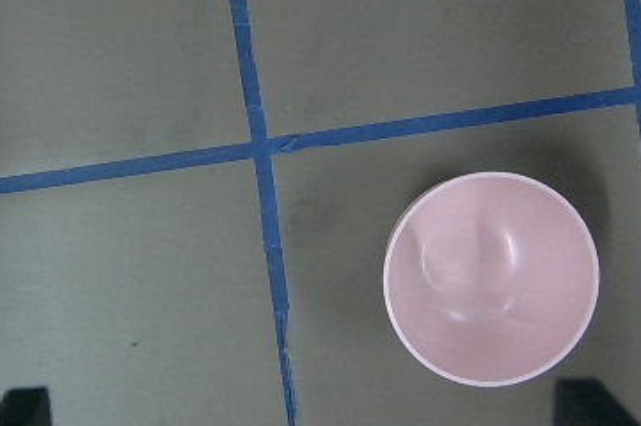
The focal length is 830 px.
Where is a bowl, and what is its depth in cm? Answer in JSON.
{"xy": [490, 270], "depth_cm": 50.4}
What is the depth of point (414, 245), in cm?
50.0
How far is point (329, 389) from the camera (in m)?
0.512
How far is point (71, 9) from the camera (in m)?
0.496
